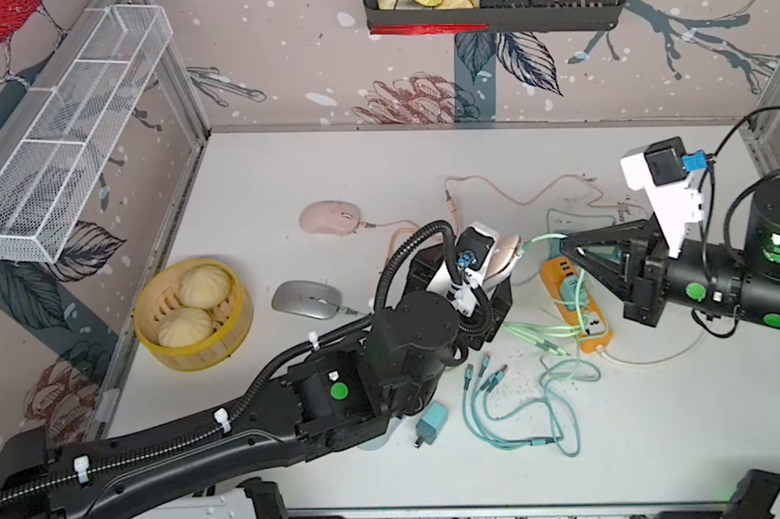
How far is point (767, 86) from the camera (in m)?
1.203
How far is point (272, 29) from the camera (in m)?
1.096
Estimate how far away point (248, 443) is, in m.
0.468
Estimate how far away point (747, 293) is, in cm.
45.9
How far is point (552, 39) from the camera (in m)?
1.135
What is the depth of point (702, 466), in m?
0.825
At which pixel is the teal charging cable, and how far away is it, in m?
(533, 424), 0.851 m
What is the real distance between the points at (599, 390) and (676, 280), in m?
0.456
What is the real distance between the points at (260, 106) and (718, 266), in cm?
100.6
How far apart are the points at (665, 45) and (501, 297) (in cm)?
74.5
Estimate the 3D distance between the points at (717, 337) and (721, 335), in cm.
0.4
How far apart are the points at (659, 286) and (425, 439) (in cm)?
48.9
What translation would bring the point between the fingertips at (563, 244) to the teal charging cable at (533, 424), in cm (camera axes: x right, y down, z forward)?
1.3, 29.4, 29.3
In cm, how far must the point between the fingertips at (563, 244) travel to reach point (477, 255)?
8.2
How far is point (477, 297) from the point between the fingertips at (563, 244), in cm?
9.5
